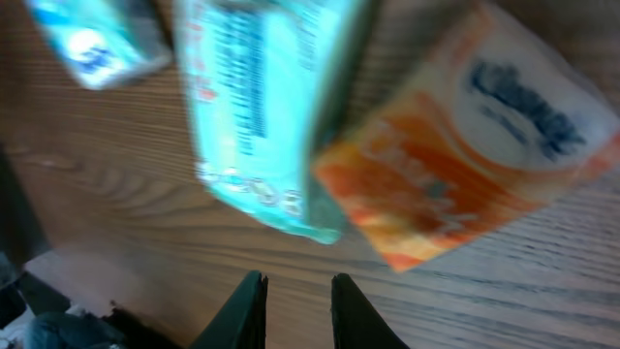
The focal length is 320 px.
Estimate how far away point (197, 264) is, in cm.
23.9
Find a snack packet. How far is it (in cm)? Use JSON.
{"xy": [491, 134], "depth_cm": 8.0}
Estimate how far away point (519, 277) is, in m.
0.120
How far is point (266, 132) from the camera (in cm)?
11.3
